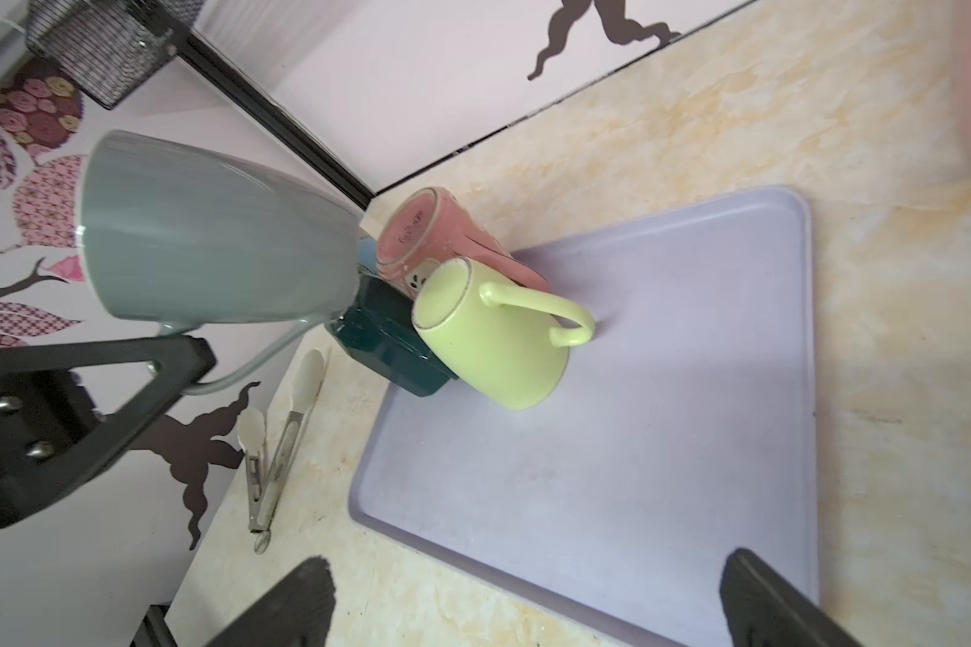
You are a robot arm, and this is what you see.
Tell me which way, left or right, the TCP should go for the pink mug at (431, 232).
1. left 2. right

1

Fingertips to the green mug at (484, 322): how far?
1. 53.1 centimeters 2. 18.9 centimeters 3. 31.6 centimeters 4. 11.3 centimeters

2

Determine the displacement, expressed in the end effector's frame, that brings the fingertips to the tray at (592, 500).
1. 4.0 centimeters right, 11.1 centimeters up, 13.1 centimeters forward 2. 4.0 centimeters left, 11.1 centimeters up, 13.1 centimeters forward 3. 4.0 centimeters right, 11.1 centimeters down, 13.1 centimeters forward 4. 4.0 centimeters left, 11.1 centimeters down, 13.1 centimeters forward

3

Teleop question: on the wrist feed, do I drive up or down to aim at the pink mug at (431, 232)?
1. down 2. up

2

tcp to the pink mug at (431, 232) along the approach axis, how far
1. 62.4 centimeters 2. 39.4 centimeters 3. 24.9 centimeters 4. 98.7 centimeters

3

